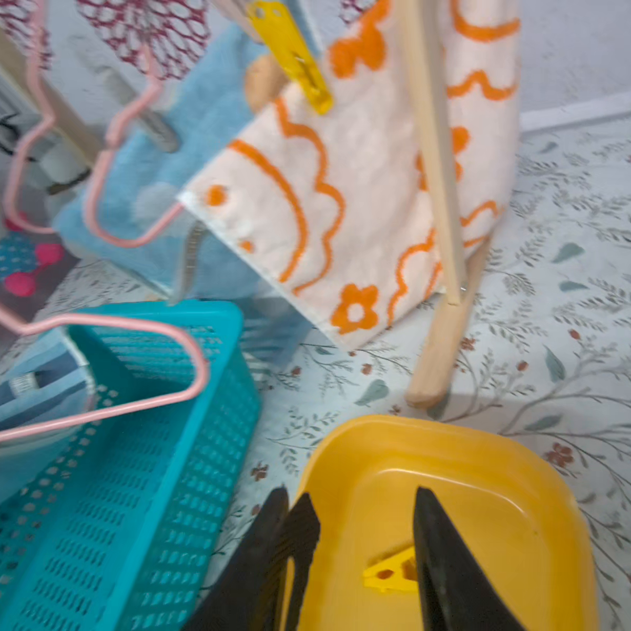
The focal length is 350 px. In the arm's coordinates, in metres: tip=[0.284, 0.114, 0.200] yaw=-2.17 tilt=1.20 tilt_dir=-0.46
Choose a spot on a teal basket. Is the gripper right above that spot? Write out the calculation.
Teal basket: pixel (90, 555)
Going straight down, the gripper lands at: (451, 586)
Gap right in the picture ≈ -0.321 m
Gap up in the picture ≈ 0.027 m
Picture right, in the arm's axes = (cos(yaw), sin(yaw)) = (cos(-2.17), sin(-2.17)) = (-0.564, -0.826)
Picture up, in the arm's axes = (-sin(yaw), cos(yaw)) = (0.826, -0.564)
Move = gap right × picture right + gap up × picture up = -0.321 × (-0.564, -0.826) + 0.027 × (0.826, -0.564) = (0.203, 0.250) m
Target = tip + move = (0.284, 0.114) + (0.203, 0.250) = (0.487, 0.364) m
Distance to move = √(0.203² + 0.250²) = 0.322 m
Lined up (within 0.02 m)? 0.322 ≥ 0.02, so no
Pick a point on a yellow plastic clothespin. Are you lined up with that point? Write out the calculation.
Yellow plastic clothespin: pixel (283, 44)
Going straight down, the gripper lands at: (451, 586)
Gap right in the picture ≈ -0.016 m
Gap up in the picture ≈ 0.189 m
Picture right, in the arm's axes = (cos(yaw), sin(yaw)) = (cos(-2.17), sin(-2.17)) = (-0.564, -0.826)
Picture up, in the arm's axes = (-sin(yaw), cos(yaw)) = (0.826, -0.564)
Move = gap right × picture right + gap up × picture up = -0.016 × (-0.564, -0.826) + 0.189 × (0.826, -0.564) = (0.165, -0.093) m
Target = tip + move = (0.284, 0.114) + (0.165, -0.093) = (0.449, 0.021) m
Distance to move = √(0.165² + (-0.093)²) = 0.189 m
Lined up (within 0.02 m)? 0.189 ≥ 0.02, so no
